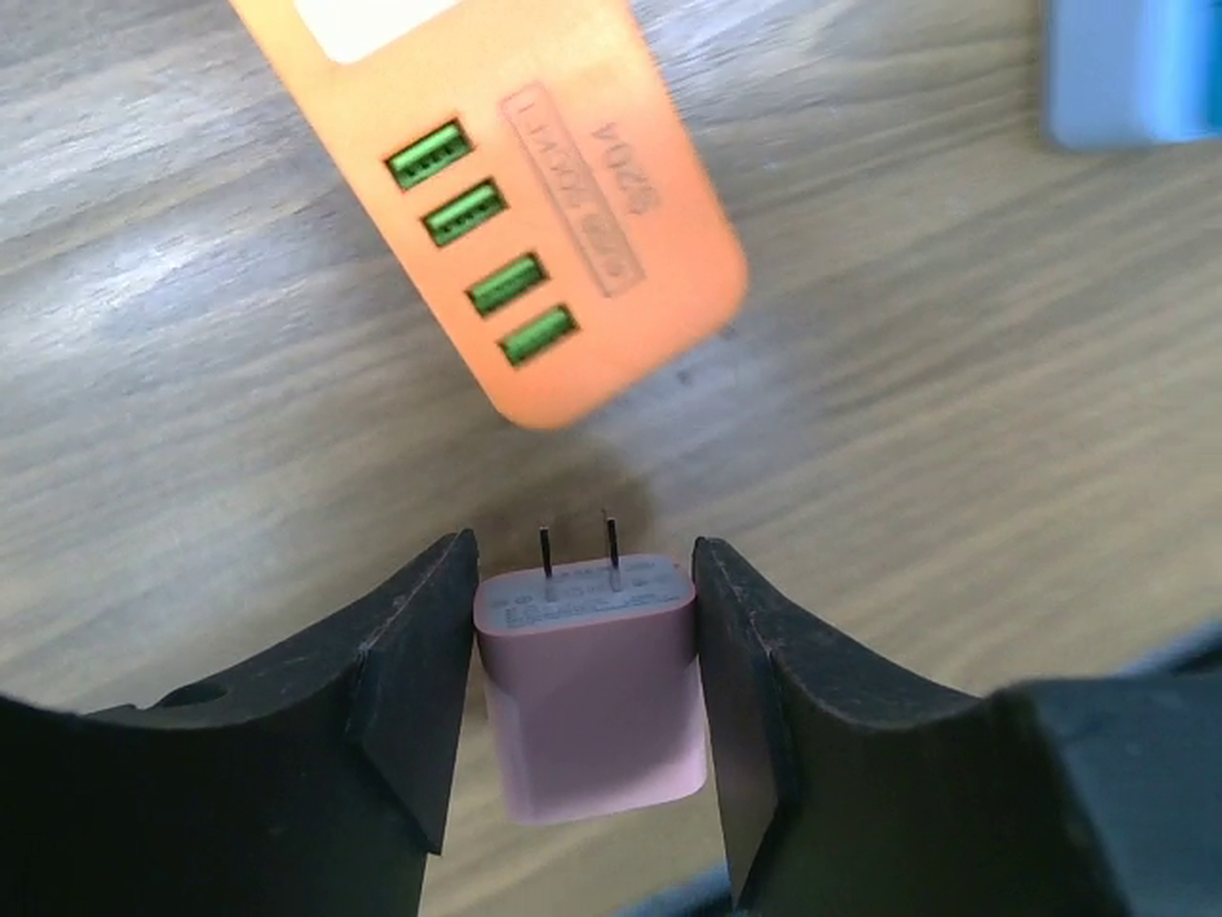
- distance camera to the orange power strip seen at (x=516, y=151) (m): 0.111
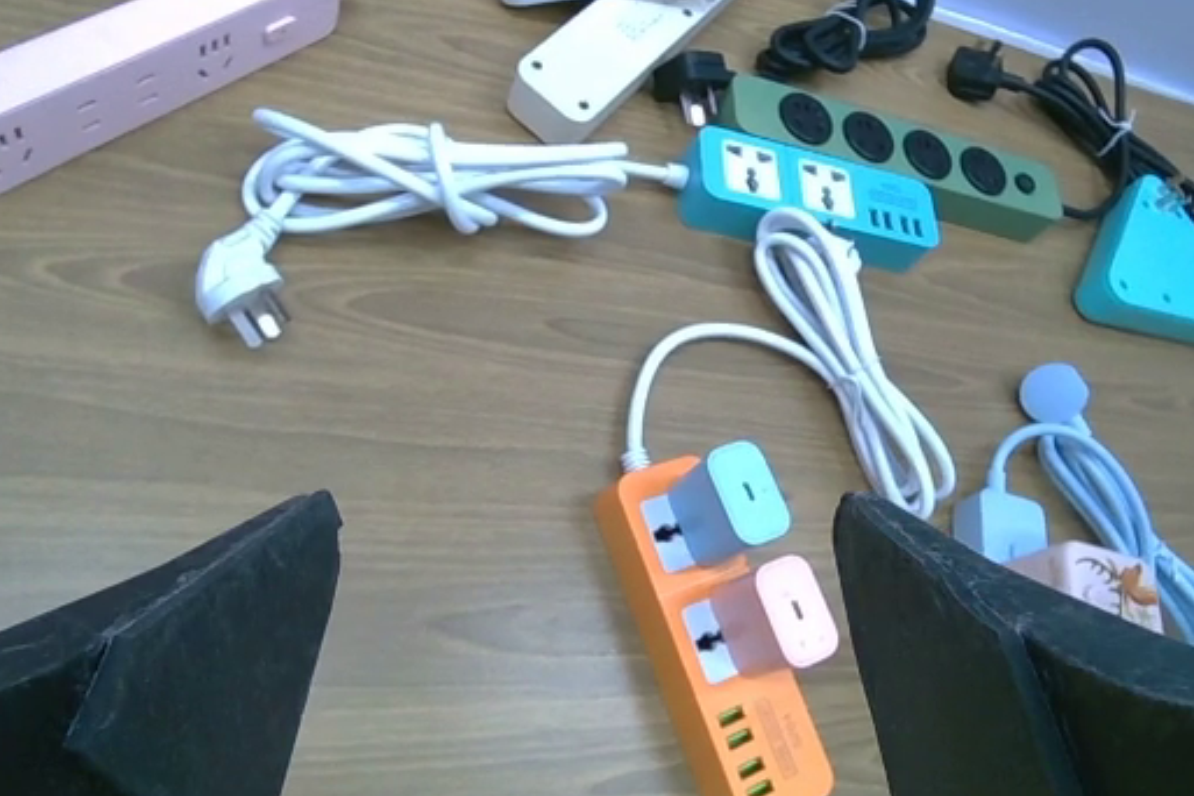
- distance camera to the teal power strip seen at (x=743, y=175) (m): 0.498
